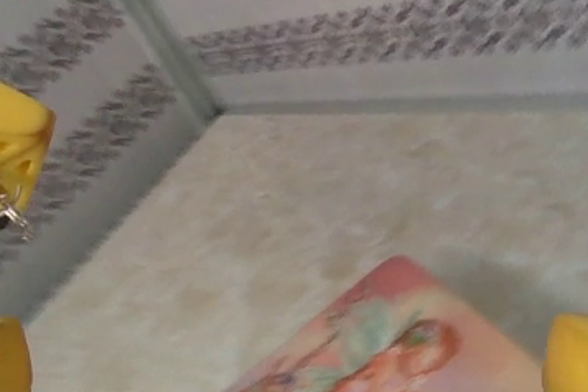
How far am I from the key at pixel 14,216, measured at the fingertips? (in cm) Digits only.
16.1
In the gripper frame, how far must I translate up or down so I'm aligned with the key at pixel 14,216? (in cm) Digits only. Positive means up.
-6.0
